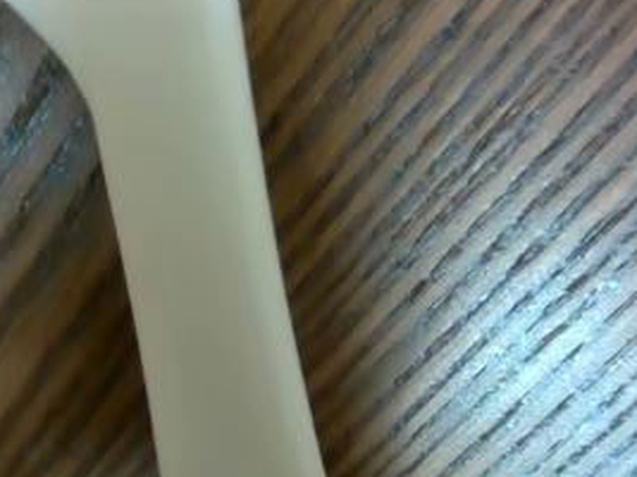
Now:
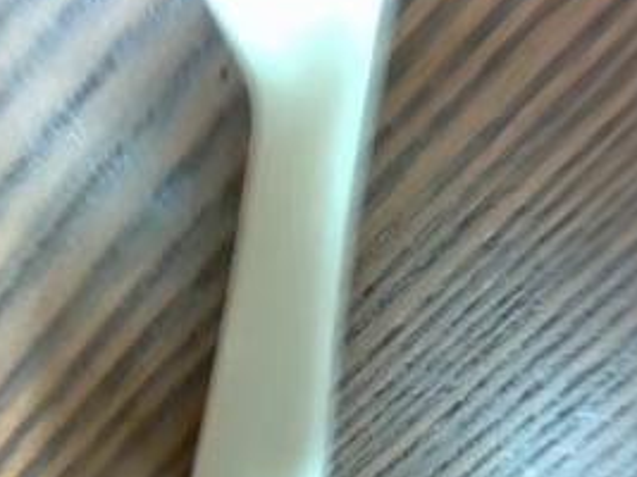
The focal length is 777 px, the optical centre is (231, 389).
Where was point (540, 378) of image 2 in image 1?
[539, 235]
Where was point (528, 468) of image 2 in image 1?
[526, 367]
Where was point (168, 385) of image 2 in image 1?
[0, 291]
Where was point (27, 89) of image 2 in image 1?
out of view
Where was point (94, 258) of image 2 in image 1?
out of view
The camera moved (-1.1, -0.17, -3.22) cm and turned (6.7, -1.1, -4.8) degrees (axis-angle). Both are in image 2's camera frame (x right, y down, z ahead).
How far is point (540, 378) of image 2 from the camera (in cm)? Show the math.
Match in image 1: (539, 235)
Lens distortion: small
Corrected for the turn = (539, 235) rotated by (-6.7, 1.1, 4.8) degrees = (560, 353)
Disparity in y = 353 − 378 = -25 px
Pixels from centre = 353 − 389 = -36 px
Depth = (focal length × move down − pixels from centre × move ahead) ÷ disparity = (777 × (-0.17) − (-36) × (-3.22)) ÷ (-25) = (-132.09 − 115.92) ÷ (-25) = -248.01 ÷ (-25) = 9.9 cm
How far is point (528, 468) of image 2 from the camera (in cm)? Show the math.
Match in image 1: (526, 367)
Lens distortion: small
Corrected for the turn = (526, 367) rotated by (-6.7, 1.1, 4.8) degrees = (542, 484)
Disparity in y = 484 − 468 = 16 px
Pixels from centre = 484 − 389 = 95 px
Depth = (focal length × move down − pixels from centre × move ahead) ÷ disparity = (777 × (-0.17) − 95 × (-3.22)) ÷ 16 = (-132.09 − (-305.9)) ÷ 16 = 173.81 ÷ 16 = 10.9 cm
